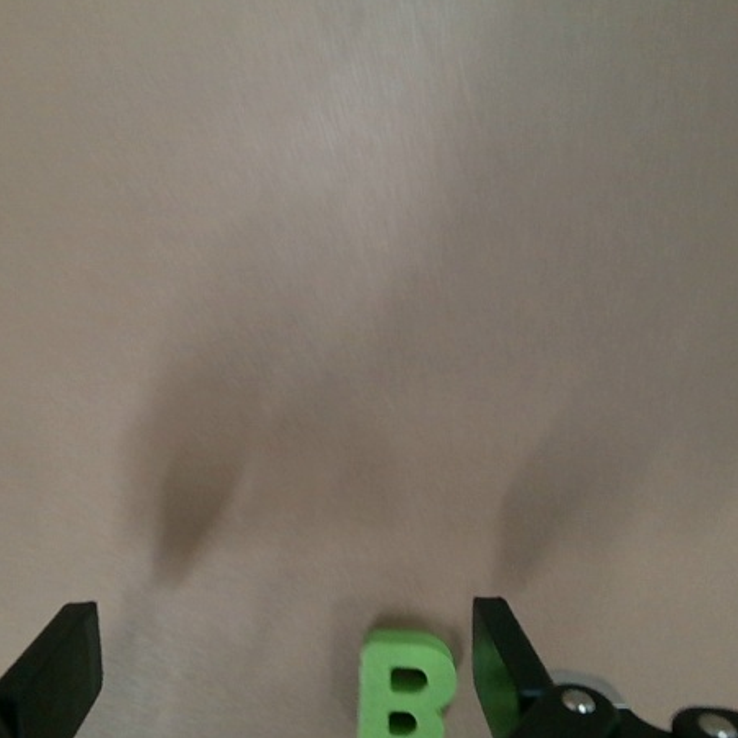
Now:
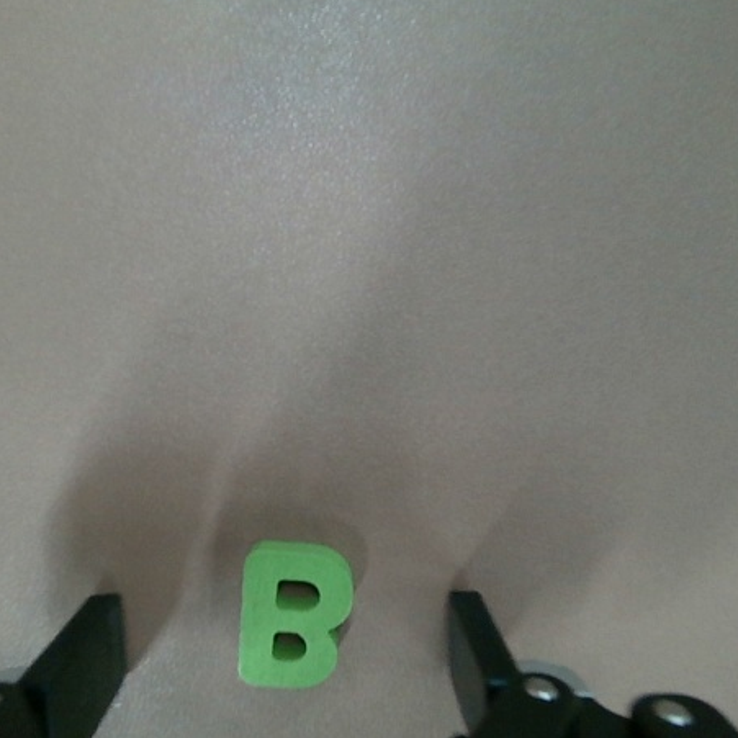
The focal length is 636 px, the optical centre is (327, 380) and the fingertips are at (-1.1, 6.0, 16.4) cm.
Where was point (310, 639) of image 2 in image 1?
[421, 717]
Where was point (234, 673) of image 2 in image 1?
out of view
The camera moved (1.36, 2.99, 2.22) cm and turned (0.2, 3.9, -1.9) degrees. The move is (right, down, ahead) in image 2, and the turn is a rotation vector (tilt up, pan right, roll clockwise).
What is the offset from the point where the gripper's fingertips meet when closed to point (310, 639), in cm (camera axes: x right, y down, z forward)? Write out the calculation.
In image 1: (421, 717)
Lens distortion: small
With the camera's turn undone = (421, 717) rotated by (-0.2, -3.9, 1.9) degrees = (366, 720)
Parallax in y = 720 - 639 = 81 px
Pixels from centre = 720 - 380 = 340 px
Depth = (focal length × move down - pixels from centre × move ahead) / parallax = (636 × 2.99 - 340 × 2.22) / 81 = (1901.64 - 754.8) / 81 = 1146.84 / 81 = 14.2 cm
Right of the camera = (x - centre x) × depth / focal length = (310 - 327) × 14.2 / 636 = -0.4 cm
Down from the camera = (y - centre y) × depth / focal length = (639 - 380) × 14.2 / 636 = 5.8 cm
From the fingertips = (right, down, depth) - fingertips = (-0.4, 5.8, 14.2) - (-1.1, 6.0, 16.4) = (0.7, -0.2, -2.2) cm
Between the fingers? yes
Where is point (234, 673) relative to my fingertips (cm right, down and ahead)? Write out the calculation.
In image 1: out of view, so can't triangulate
Depth ≈ 14.8 cm
Right of the camera = (x - centre x) × depth / focal length = (234 - 327) × 14.8 / 636 = -2.2 cm
Down from the camera = (y - centre y) × depth / focal length = (673 - 380) × 14.8 / 636 = 6.8 cm
From the fingertips = (right, down, depth) - fingertips = (-2.2, 6.8, 14.8) - (-1.1, 6.0, 16.4) = (-1.1, 0.8, -1.6) cm
Between the fingers? yes
